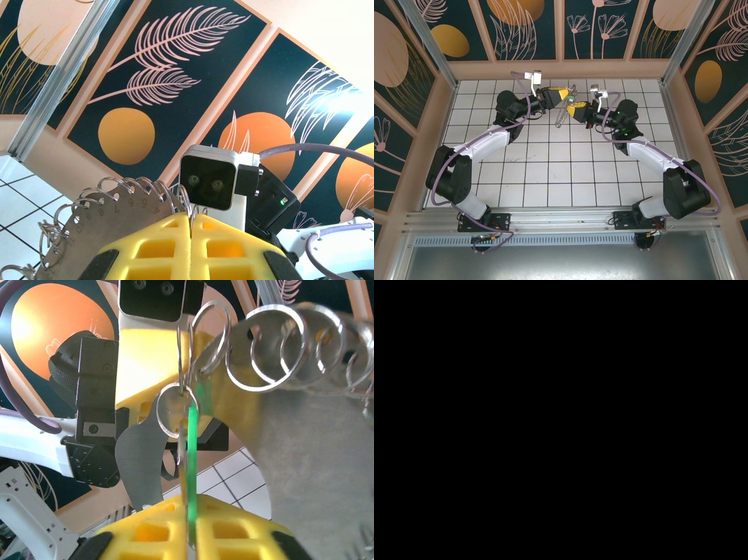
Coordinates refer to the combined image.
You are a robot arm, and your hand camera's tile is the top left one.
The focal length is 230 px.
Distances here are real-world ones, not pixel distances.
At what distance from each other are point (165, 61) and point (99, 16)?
0.222 metres

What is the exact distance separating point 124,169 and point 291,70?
574 millimetres

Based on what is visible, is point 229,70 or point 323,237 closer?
point 323,237

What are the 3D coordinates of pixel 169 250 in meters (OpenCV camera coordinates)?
(-0.005, 0.034, 0.071)

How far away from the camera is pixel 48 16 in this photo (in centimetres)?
53.3

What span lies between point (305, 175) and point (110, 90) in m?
0.637

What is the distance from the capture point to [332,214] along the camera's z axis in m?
0.693

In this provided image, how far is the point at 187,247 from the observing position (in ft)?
0.215

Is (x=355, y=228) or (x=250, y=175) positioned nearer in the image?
(x=250, y=175)

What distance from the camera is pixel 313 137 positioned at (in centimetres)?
67.0

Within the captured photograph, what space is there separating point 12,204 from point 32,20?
16.32 inches

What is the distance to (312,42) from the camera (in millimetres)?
638

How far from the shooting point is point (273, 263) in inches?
2.28

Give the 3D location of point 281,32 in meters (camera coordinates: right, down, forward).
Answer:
(0.267, -0.303, 0.641)

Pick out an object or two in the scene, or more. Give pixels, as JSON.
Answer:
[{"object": "keyring", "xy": [51, 228]}]

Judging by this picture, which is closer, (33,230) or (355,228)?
(355,228)

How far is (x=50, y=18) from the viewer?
54.7 cm

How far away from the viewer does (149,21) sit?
2.176 feet
